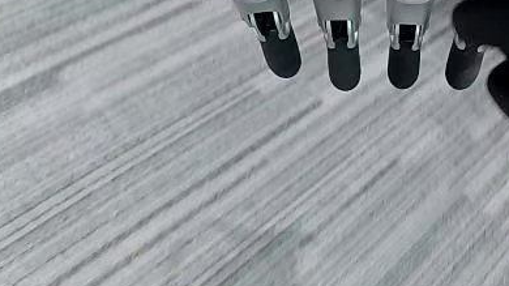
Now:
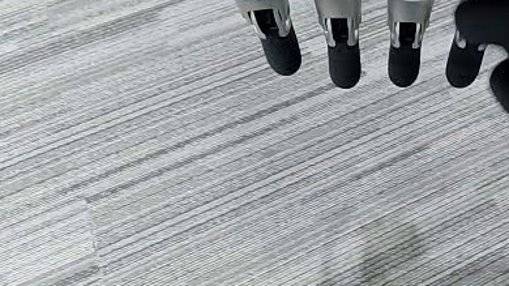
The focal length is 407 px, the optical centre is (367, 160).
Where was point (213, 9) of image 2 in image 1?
[128, 61]
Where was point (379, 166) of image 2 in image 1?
[361, 191]
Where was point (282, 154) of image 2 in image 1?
[264, 203]
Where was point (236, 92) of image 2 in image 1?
[190, 148]
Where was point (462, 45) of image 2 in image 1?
on the gripper
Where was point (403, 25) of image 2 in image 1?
on the gripper
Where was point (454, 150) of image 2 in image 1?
[421, 160]
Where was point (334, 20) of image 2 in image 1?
on the gripper
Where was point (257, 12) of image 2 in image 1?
on the gripper
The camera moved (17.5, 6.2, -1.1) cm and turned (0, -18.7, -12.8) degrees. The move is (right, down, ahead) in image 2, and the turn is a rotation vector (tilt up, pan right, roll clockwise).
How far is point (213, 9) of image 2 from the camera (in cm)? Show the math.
In image 1: (128, 61)
Lens distortion: small
Corrected for the turn = (128, 61) rotated by (0, 18.7, 12.8) degrees = (305, 41)
Shift in x = 305 − 213 = 92 px
Pixels from centre = 305 − 367 = -62 px
Depth = (focal length × move right − pixels from centre × move ahead) / shift = (407 × 17.5 − (-62) × (-1.1)) / 92 = (7122.5 − 68.2) / 92 = 7054.3 / 92 = 76.7 cm
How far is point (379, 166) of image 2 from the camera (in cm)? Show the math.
In image 1: (361, 191)
Lens distortion: small
Corrected for the turn = (361, 191) rotated by (0, 18.7, 12.8) degrees = (490, 206)
Shift in x = 490 − 379 = 111 px
Pixels from centre = 490 − 367 = 123 px
Depth = (focal length × move right − pixels from centre × move ahead) / shift = (407 × 17.5 − 123 × (-1.1)) / 111 = (7122.5 − (-135.3)) / 111 = 7257.8 / 111 = 65.4 cm
